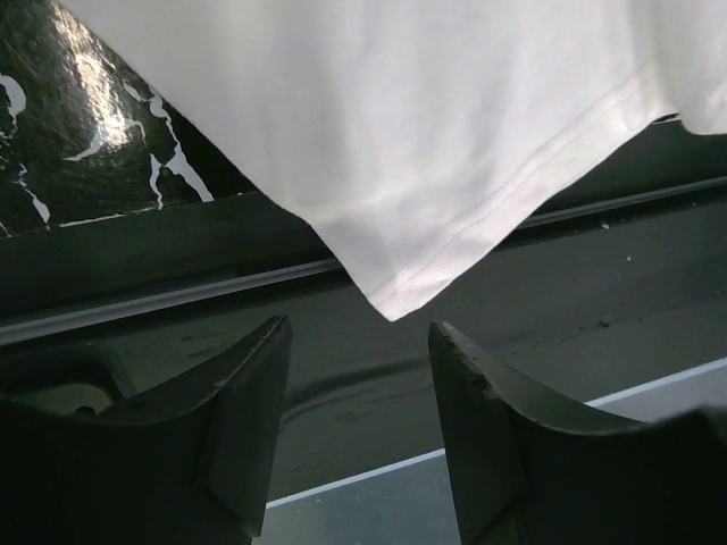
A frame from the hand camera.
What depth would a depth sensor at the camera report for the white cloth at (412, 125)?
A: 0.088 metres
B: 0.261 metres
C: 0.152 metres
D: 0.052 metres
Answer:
C
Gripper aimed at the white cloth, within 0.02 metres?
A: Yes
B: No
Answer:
B
